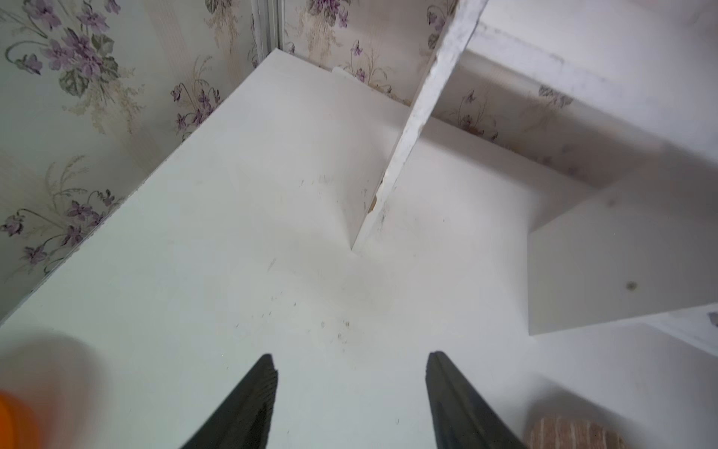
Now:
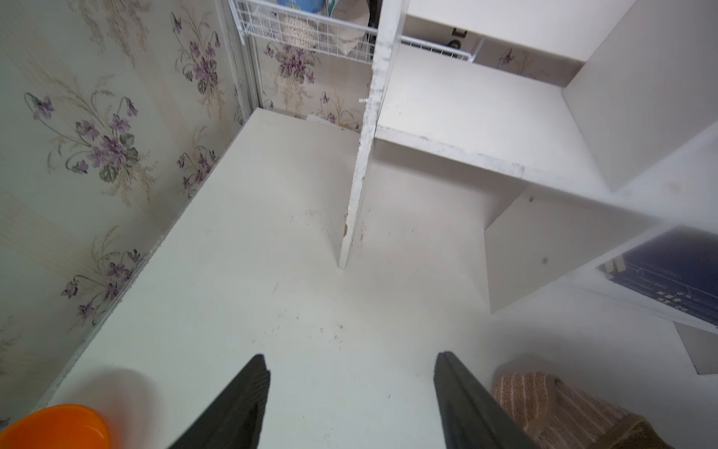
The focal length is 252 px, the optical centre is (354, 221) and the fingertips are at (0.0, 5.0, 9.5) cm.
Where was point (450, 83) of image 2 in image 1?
[571, 7]
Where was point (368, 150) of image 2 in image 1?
[446, 77]
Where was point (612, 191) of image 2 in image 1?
out of view
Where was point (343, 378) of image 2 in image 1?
[344, 392]
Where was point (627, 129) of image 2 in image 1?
out of view
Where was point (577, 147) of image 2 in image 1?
out of view
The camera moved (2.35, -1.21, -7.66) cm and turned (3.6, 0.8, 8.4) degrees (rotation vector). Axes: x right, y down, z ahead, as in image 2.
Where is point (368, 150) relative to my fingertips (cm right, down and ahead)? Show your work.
Match in image 1: (446, 77)
Lens distortion: small
Without the rotation = (446, 77) rotated by (-3.6, -0.8, -8.4) degrees = (419, 87)
Shift in y = 87 − 150 = -63 px
Pixels from centre = 87 − 221 = -134 px
Depth = (focal length × move down − pixels from centre × move ahead) ÷ shift = (252 × (-1.21) − (-134) × (-7.66)) ÷ (-63) = (-304.92 − 1026.44) ÷ (-63) = -1331.36 ÷ (-63) = 21.1 cm
Right of the camera ≈ 1.2 cm
Down from the camera ≈ -5.5 cm
Offset = (right, down, depth) − fingertips = (1.2, -5.5, 21.1) − (0.0, 5.0, 9.5) = (1.2, -10.5, 11.6) cm
Between the fingers? no
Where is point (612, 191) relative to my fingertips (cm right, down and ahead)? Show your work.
Match in image 1: out of view, so can't triangulate
Estimated depth ≈ 18.6 cm
Right of the camera = (x − centre x) × depth ÷ focal length = (612 − 354) × 18.6 ÷ 252 = 19.0 cm
Down from the camera = (y − centre y) × depth ÷ focal length = (191 − 221) × 18.6 ÷ 252 = -2.2 cm
Offset = (right, down, depth) − fingertips = (19.0, -2.2, 18.6) − (0.0, 5.0, 9.5) = (19.0, -7.2, 9.1) cm
Between the fingers? no
